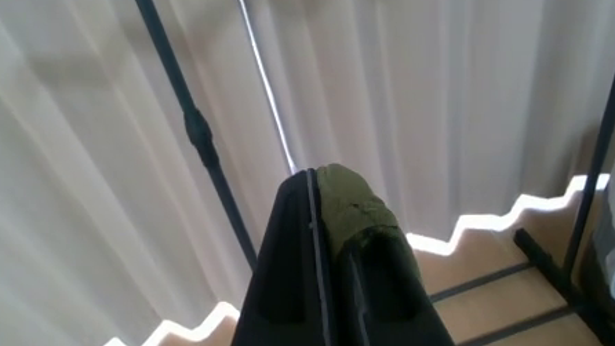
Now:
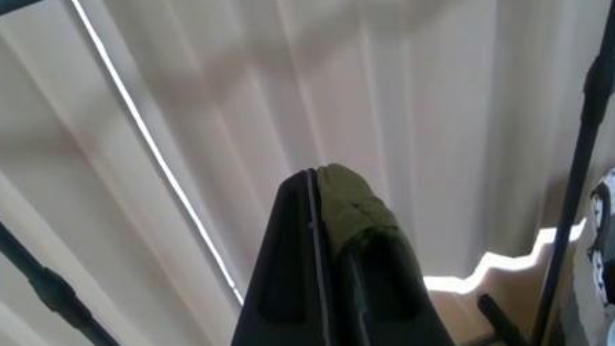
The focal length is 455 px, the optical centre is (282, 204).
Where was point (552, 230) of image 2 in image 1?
[583, 178]
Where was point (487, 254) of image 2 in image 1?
[522, 196]
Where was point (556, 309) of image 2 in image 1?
[588, 235]
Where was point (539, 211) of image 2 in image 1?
[574, 156]
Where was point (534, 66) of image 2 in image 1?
[581, 3]
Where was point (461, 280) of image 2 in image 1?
[498, 217]
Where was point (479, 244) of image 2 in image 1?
[515, 186]
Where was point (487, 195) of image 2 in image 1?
[529, 129]
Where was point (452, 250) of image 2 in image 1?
[493, 184]
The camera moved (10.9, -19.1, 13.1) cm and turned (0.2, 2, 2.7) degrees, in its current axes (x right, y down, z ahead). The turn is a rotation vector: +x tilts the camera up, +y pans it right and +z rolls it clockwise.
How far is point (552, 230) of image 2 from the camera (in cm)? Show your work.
Same point in image 1: (583, 178)
Lens distortion: too large to triangulate
Estimated depth ~ 117.1 cm
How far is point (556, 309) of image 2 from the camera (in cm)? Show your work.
Same point in image 1: (588, 235)
Lens distortion: too large to triangulate
Estimated depth ~ 98.6 cm
